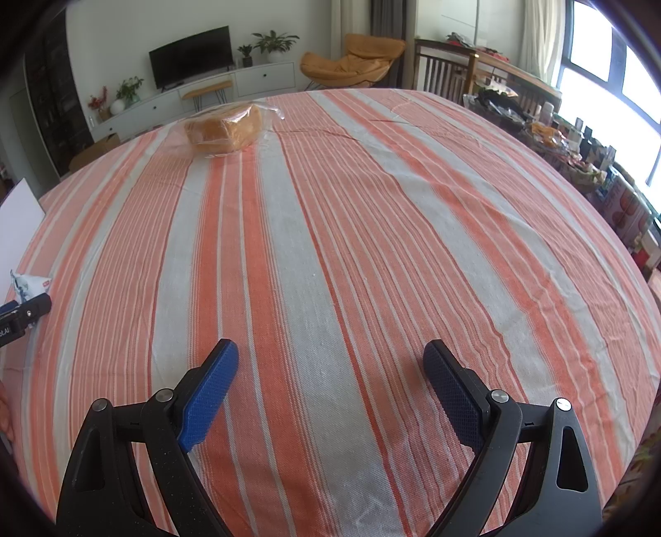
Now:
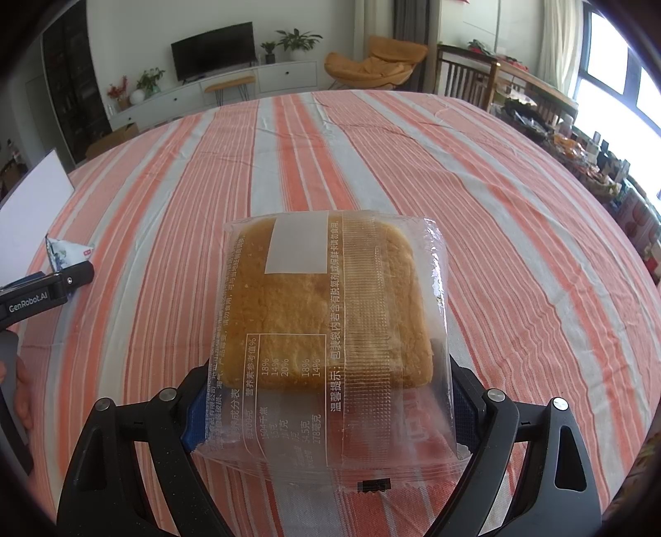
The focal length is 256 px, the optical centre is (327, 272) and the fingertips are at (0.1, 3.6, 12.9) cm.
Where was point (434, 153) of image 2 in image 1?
[375, 153]
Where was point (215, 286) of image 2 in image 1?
[130, 320]
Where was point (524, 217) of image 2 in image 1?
[476, 220]
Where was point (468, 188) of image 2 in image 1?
[406, 191]
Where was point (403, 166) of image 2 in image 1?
[332, 173]
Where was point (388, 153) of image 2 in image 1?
[320, 159]
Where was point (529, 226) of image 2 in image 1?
[481, 230]
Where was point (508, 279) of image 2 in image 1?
[437, 304]
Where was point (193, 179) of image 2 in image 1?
[132, 205]
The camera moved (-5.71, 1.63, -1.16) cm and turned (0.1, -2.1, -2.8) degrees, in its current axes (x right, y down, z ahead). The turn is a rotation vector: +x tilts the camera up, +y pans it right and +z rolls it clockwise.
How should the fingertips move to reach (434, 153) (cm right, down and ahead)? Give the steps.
In image 1: (375, 153)
Lens distortion: too large to triangulate
Depth by eye: about 24.7 cm
Right of the camera: about 12.1 cm
Down from the camera: about -13.5 cm
Offset = (right, down, depth) - fingertips = (12.1, -13.5, 24.7) - (0.1, 3.6, 12.9) = (12.0, -17.1, 11.8) cm
Would closing now pinch that exact spot? no
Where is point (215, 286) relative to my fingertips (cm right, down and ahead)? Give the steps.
In image 1: (130, 320)
Lens distortion: too large to triangulate
Depth by eye: about 14.2 cm
Right of the camera: about -6.6 cm
Down from the camera: about 0.8 cm
Offset = (right, down, depth) - fingertips = (-6.6, 0.8, 14.2) - (0.1, 3.6, 12.9) = (-6.7, -2.8, 1.3) cm
Would closing now pinch that exact spot? no
